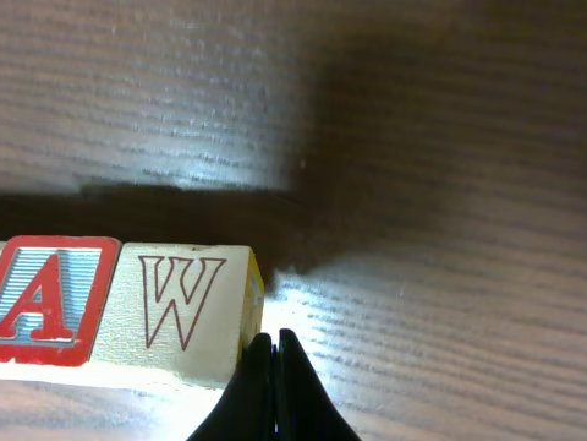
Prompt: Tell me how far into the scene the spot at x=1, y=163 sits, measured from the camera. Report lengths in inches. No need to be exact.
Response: 4

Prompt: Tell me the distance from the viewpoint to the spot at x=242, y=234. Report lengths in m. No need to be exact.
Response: 0.11

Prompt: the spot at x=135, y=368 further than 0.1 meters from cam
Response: No

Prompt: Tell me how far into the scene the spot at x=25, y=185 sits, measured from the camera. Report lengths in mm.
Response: 109

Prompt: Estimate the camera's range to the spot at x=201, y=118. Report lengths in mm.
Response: 100

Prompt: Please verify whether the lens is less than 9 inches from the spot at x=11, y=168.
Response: Yes

